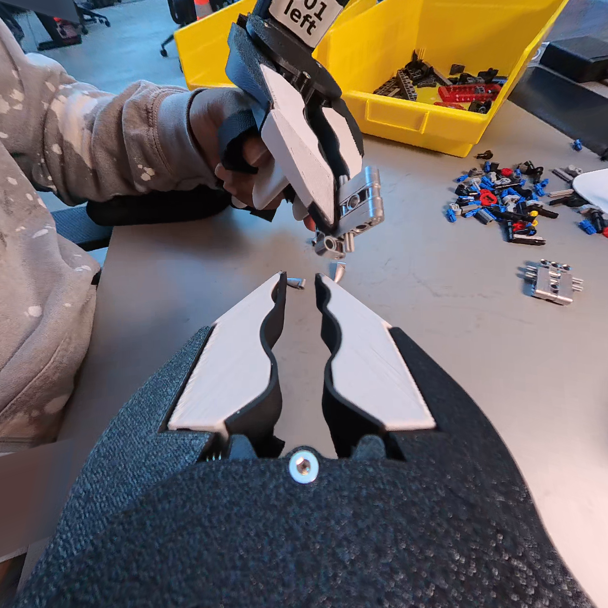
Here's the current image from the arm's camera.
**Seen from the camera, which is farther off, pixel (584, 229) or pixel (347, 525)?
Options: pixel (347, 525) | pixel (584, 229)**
pixel (584, 229)

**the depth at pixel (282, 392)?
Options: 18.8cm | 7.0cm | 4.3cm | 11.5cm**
18.8cm

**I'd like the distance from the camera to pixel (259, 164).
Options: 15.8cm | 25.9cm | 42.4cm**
15.8cm

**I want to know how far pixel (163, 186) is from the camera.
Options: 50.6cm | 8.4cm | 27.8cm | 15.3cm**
27.8cm

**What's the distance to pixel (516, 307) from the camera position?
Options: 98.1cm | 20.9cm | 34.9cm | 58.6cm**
20.9cm

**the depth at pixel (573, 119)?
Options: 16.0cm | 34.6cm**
34.6cm

